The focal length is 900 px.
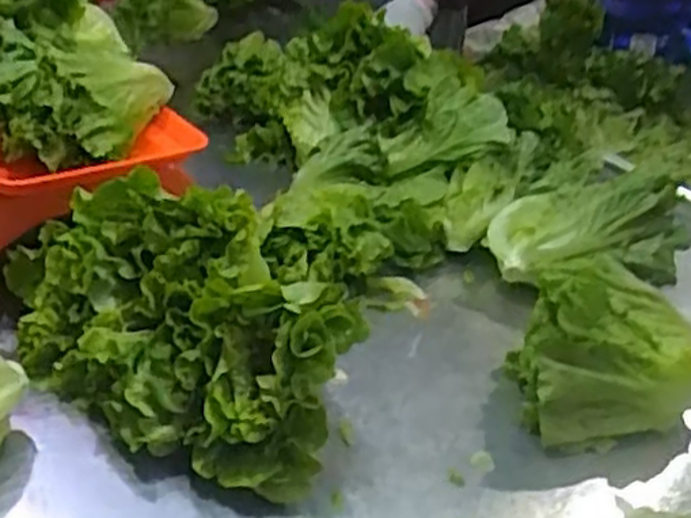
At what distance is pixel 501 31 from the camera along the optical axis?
190.1 cm

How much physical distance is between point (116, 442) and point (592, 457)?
0.366 m

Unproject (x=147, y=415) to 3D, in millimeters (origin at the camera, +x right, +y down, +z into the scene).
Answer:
(-136, 108, 619)

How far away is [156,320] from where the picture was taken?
2.146 feet

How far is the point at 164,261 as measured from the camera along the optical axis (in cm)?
63.6

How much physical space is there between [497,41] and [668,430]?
1.295m

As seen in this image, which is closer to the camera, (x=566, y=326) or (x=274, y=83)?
(x=566, y=326)

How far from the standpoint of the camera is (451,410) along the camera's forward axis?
0.727 metres

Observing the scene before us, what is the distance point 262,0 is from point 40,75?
0.883 metres

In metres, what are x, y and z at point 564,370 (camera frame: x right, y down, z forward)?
(0.165, 0.084, 0.687)

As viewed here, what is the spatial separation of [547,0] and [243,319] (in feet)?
4.625

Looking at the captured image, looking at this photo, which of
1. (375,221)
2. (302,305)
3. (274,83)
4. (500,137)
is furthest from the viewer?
(274,83)

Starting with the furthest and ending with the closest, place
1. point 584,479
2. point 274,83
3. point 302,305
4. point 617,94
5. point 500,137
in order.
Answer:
point 617,94, point 274,83, point 500,137, point 584,479, point 302,305

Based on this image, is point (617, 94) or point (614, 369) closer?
point (614, 369)

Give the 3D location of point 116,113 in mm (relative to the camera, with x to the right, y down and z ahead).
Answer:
(-196, -125, 769)

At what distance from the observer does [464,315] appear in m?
0.876

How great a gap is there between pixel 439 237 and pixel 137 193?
35.4 centimetres

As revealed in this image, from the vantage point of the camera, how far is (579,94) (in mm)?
1763

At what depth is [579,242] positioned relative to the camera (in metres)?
0.874

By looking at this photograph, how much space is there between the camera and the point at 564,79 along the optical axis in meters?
1.758

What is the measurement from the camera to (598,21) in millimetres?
1765

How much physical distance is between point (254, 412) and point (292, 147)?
502 mm

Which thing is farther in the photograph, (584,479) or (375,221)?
(375,221)
